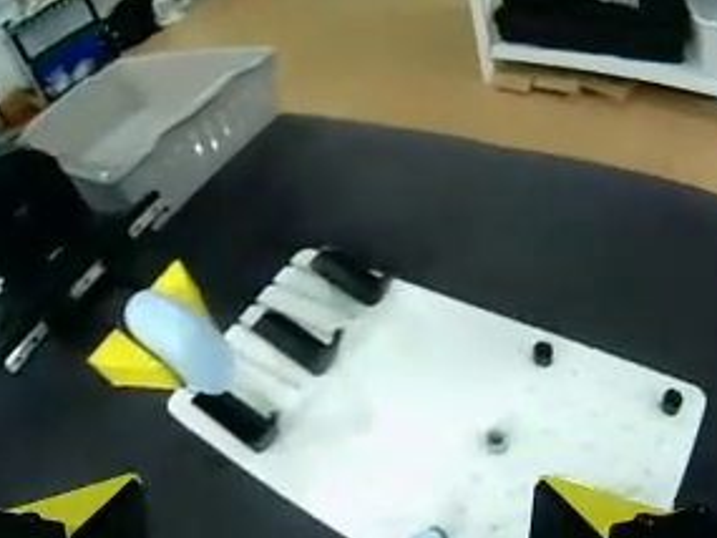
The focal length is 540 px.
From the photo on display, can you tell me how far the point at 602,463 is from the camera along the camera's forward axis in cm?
24.0

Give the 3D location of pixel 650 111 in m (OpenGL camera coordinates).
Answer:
(1.058, 0.588, -1.679)

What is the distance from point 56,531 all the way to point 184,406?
27.7cm

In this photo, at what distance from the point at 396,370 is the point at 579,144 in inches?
62.69

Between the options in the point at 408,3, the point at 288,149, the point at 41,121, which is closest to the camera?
the point at 288,149

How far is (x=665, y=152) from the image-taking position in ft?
4.992

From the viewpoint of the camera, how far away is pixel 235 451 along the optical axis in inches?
11.86

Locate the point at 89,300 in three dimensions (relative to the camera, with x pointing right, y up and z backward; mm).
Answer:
(-151, -16, -272)

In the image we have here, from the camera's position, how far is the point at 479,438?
0.269 m

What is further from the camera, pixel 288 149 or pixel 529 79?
pixel 529 79

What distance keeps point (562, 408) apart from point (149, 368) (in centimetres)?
21.2

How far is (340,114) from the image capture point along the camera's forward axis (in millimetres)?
2114

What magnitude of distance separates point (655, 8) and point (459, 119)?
2.862 ft

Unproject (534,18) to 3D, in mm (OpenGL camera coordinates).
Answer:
(657, 951, -1776)

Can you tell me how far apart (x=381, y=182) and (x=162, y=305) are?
0.275 metres

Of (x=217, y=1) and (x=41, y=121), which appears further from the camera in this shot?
(x=217, y=1)

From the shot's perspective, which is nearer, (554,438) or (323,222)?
(554,438)

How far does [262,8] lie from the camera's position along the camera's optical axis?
11.549 feet

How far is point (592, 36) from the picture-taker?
5.554 ft

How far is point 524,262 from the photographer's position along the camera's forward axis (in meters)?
0.354

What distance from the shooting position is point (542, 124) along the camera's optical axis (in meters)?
1.769

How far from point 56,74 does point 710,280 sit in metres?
4.157

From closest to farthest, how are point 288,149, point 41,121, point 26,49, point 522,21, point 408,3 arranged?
1. point 288,149
2. point 41,121
3. point 522,21
4. point 408,3
5. point 26,49
